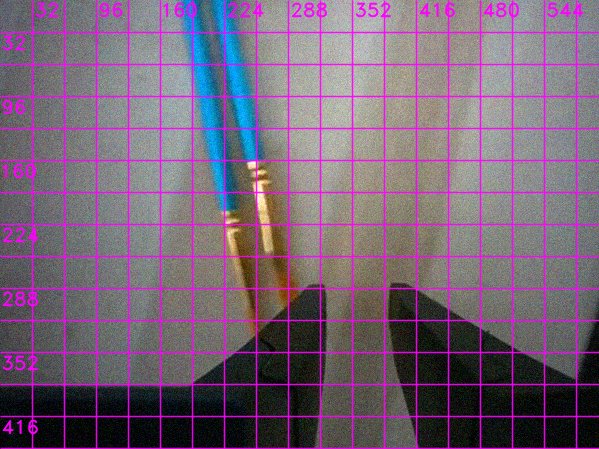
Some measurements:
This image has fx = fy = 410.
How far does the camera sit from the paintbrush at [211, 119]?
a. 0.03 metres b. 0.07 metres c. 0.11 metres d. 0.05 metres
c
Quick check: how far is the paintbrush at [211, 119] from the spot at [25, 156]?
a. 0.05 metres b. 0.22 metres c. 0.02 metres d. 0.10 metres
a
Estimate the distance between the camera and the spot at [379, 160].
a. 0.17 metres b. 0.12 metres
b
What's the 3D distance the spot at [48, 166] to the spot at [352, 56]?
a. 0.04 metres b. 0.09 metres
b
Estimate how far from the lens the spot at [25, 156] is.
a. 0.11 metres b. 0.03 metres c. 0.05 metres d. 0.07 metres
a
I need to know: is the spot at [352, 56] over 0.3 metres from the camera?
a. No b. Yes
a
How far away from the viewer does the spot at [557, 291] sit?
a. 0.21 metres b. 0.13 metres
b
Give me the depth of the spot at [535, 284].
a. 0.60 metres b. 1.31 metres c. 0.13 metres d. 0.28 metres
c
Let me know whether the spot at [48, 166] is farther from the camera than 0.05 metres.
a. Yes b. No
a
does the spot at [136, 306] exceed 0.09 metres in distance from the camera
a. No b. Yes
b
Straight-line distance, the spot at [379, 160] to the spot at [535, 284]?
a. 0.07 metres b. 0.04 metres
a
